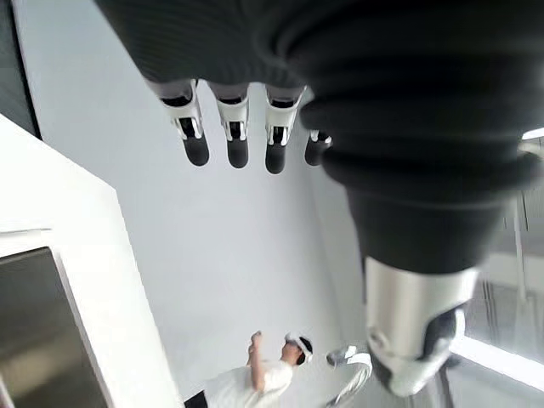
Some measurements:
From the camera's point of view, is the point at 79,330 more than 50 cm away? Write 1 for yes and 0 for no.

0

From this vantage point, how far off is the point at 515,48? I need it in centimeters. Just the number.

4.3

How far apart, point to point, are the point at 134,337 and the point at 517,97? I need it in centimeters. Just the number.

80.1

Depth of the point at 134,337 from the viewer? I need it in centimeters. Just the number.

66.5

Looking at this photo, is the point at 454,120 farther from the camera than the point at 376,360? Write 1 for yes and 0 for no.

0

